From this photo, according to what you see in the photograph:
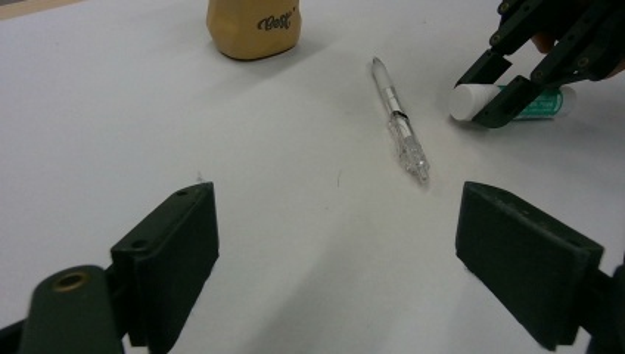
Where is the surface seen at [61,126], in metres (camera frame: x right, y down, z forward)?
(-0.169, -0.034, 0.213)

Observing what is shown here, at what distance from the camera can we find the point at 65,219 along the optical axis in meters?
0.167

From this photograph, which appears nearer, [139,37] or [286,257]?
[286,257]

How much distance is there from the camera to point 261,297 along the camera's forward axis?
149mm

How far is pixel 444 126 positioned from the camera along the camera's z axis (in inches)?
9.73

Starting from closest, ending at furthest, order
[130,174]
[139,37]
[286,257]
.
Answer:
[286,257], [130,174], [139,37]

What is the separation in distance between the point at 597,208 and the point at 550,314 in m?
0.191

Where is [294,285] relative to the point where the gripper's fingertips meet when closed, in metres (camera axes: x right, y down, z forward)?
(-0.018, 0.045, 0.041)

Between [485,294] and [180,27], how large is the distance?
0.343 m

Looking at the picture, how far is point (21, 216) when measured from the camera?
167 millimetres

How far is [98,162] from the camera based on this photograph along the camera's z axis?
0.637 feet

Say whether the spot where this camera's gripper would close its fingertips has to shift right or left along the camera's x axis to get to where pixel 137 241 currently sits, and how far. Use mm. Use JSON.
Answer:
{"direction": "left", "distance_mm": 46}

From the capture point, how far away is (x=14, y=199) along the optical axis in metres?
0.172

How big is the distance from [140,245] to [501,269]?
84mm

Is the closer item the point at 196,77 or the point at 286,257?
the point at 286,257

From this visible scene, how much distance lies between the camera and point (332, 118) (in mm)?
242

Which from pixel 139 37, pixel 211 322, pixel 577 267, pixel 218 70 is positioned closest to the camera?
pixel 577 267

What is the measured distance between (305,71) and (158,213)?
232mm

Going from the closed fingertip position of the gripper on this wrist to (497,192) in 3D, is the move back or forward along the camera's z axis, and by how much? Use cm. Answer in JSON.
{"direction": "back", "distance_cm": 2.8}

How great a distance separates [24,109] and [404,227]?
26.6 centimetres

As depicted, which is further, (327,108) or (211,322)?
(327,108)

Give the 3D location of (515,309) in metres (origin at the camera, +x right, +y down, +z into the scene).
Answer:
(0.048, 0.031, 0.076)

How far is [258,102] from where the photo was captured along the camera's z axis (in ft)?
0.812

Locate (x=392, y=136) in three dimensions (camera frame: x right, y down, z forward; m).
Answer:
(0.059, -0.030, 0.234)

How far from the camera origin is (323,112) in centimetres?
24.6

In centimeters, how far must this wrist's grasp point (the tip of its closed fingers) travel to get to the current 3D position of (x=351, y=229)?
6.9

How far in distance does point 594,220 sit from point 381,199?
0.134m
